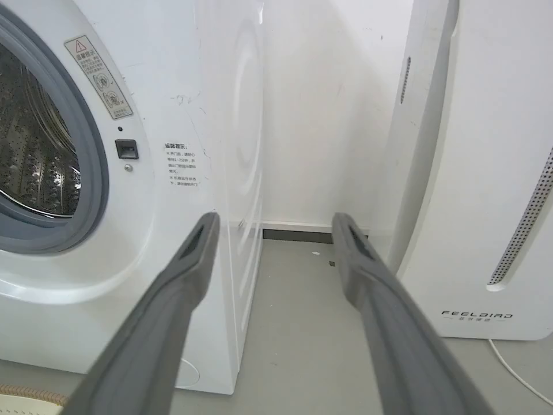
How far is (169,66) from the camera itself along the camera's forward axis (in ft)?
0.804

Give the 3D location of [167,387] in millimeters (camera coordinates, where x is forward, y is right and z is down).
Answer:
(64, -25, 41)

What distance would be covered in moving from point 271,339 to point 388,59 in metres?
0.714

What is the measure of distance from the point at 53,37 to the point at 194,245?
30.2cm

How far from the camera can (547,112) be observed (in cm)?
37.2

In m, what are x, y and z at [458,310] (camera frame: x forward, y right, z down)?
(0.579, 0.370, 0.210)

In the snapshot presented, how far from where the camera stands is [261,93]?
684 millimetres

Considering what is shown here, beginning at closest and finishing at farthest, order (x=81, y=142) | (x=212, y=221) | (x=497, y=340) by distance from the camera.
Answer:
(x=212, y=221) → (x=81, y=142) → (x=497, y=340)

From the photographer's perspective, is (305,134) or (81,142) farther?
(305,134)

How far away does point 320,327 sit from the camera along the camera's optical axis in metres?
0.679

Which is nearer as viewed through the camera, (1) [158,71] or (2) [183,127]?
(1) [158,71]

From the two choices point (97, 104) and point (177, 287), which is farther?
point (97, 104)

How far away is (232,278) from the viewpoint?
0.443 m

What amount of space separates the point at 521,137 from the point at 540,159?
4.9 centimetres

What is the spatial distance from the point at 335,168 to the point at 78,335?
70.0cm

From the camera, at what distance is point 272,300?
0.751 meters

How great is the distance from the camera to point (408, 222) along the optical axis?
0.528 meters

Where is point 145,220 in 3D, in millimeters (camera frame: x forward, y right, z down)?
(351, -164, 16)

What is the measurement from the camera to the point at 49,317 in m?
0.443

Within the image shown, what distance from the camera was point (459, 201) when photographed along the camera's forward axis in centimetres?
44.8

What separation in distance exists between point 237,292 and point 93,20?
41.2cm

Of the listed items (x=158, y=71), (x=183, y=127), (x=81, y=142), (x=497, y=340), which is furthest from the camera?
(x=497, y=340)

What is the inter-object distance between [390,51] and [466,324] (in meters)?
0.637
